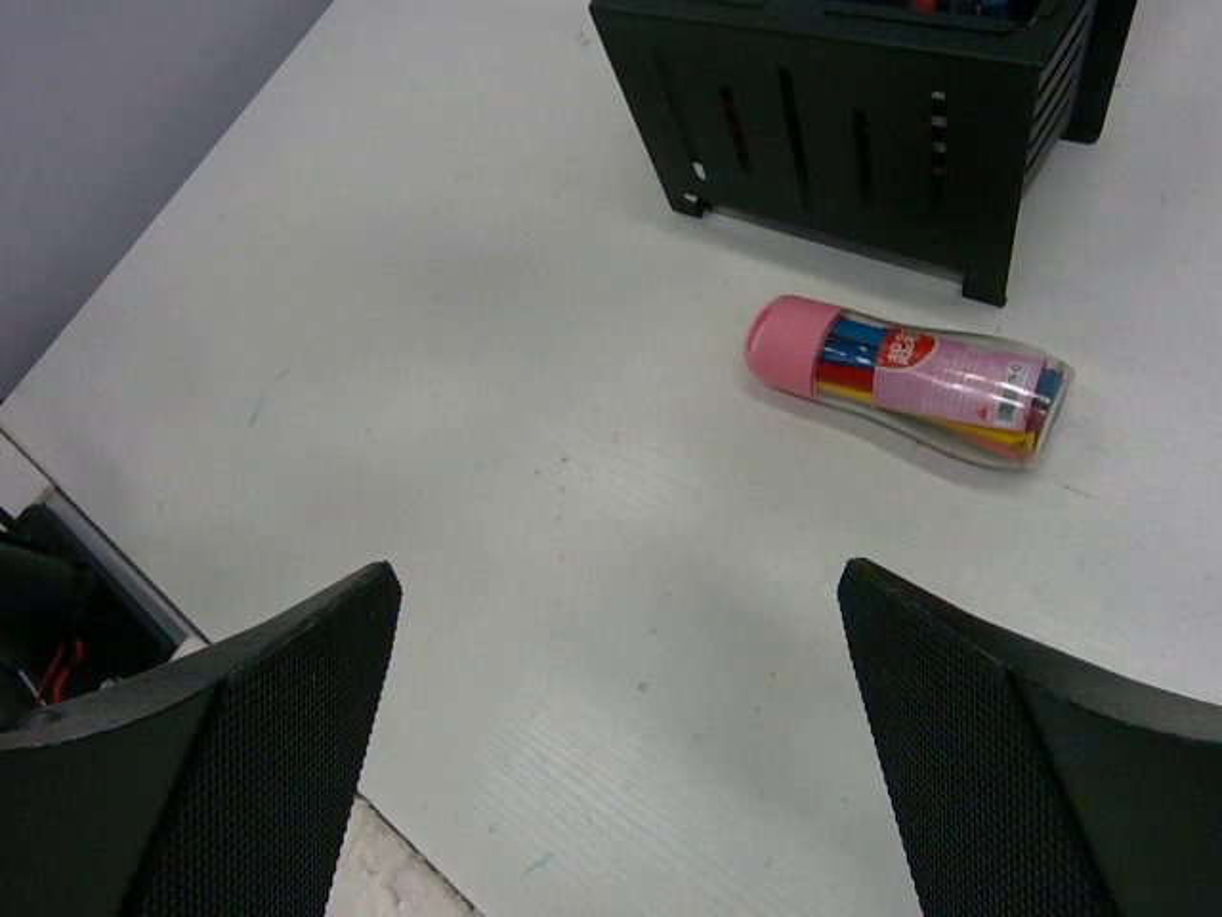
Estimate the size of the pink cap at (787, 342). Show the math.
Actual size ≈ 4.0 cm
Edges: (771, 384), (804, 298)
Size in the image = √((804 − 771)² + (384 − 298)²) = 92 px
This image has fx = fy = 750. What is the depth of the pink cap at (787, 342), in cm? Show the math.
Distance from the camera = focal length × actual size / size in the image = 750 × 4.0 / 92 = 32.6 cm
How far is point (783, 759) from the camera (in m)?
0.30
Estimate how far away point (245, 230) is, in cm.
57.2
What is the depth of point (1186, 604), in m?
0.27
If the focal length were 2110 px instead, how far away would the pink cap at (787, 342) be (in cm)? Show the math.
Distance from the camera = focal length × actual size / size in the image = 2110 × 4.0 / 92 = 91.7 cm
